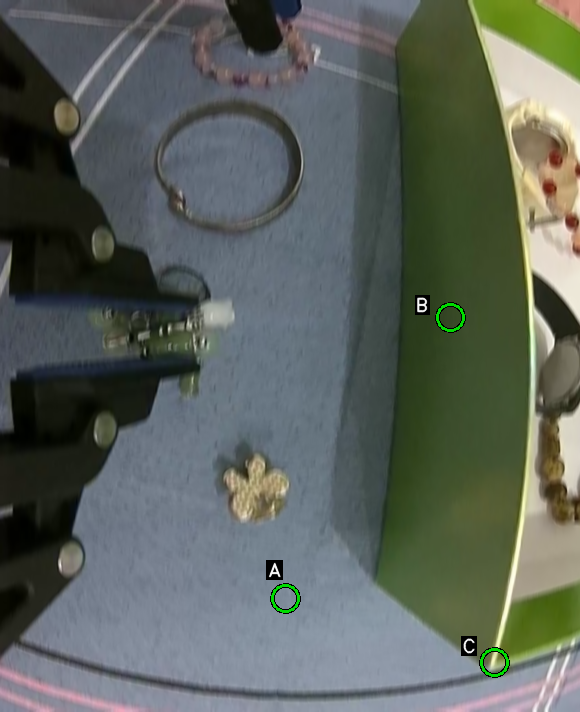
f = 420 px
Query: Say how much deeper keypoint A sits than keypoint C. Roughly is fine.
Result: 62 mm
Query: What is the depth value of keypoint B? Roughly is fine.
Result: 125 mm
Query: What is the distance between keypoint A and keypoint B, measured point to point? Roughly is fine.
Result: 114 mm
